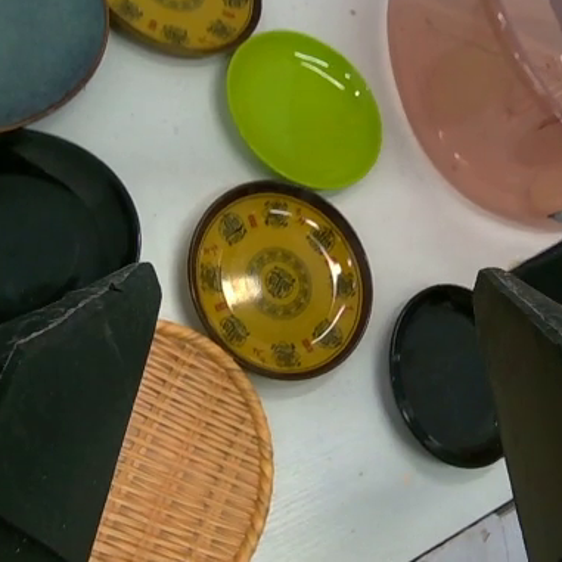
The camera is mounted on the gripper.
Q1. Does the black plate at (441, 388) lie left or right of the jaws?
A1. Right.

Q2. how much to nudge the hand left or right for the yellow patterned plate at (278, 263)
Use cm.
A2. 3.8 cm to the left.

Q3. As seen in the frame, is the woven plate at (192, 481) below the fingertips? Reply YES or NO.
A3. YES.

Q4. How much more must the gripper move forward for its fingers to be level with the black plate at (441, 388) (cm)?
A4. Approximately 11.0 cm.

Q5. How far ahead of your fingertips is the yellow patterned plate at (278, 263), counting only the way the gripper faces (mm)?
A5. Approximately 168 mm.

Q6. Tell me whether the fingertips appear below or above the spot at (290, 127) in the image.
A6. Below.

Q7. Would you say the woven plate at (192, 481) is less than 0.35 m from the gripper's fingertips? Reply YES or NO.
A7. YES.

